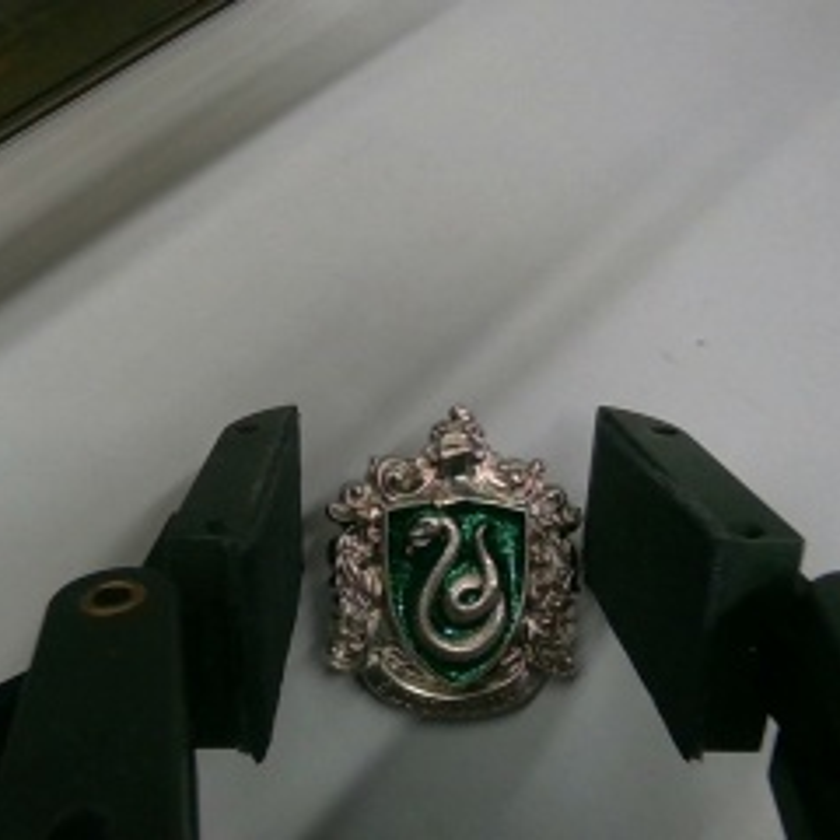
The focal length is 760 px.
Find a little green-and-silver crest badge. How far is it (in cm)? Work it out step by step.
Location: (456, 561)
Edges: (455, 411), (455, 715)
Size in pixels = 715 - 411 = 304 px
True size ≈ 4.1 cm
Distance from the camera = focal length × true size / size in pixels = 760 × 4.1 / 304 = 10.2 cm
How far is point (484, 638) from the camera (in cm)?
10.1
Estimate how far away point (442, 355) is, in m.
0.13
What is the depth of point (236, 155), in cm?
14.7
